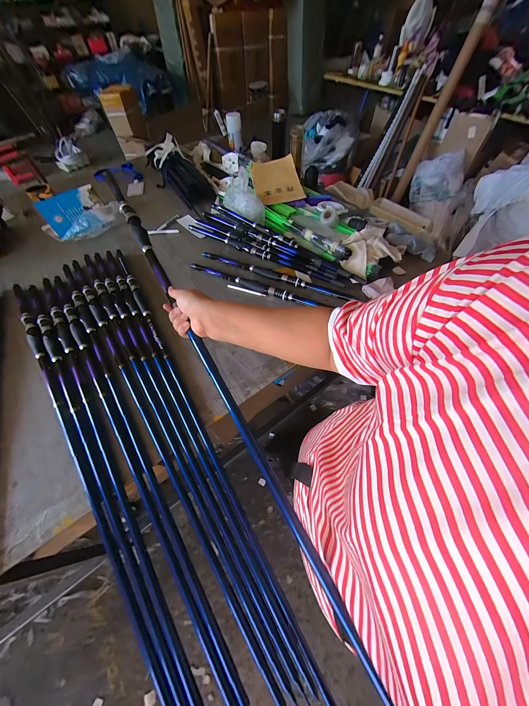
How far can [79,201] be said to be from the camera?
90.4cm

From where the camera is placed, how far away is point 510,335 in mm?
149

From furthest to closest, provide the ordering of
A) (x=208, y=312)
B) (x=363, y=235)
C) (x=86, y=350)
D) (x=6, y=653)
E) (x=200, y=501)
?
(x=6, y=653) → (x=363, y=235) → (x=86, y=350) → (x=200, y=501) → (x=208, y=312)

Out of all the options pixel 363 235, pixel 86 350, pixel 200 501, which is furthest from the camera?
pixel 363 235

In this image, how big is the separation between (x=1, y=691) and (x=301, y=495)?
1.438 meters

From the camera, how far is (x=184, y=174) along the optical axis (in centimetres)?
104.4

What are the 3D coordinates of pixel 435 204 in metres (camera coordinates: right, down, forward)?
(1.452, -1.258, 2.012)

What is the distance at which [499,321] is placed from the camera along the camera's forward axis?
0.154 metres

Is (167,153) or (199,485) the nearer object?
(199,485)

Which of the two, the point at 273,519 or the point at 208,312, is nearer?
the point at 208,312

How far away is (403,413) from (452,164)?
277.7 centimetres

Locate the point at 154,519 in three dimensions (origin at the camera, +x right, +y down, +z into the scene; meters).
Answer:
(-0.201, 0.305, 0.434)

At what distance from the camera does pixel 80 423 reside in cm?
51.6

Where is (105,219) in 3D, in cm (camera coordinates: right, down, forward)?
(-61.5, -51.3, 91.6)

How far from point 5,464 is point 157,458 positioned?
0.308 m

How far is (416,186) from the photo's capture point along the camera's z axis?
211.3 centimetres

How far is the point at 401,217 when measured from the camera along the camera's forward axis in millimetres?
1321

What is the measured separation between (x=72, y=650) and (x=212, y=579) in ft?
3.437

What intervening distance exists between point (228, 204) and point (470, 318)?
959mm

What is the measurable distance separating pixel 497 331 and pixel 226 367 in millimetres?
504

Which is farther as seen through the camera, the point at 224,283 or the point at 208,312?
the point at 224,283

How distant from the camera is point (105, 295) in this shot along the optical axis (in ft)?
2.319

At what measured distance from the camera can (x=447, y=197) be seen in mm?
1966
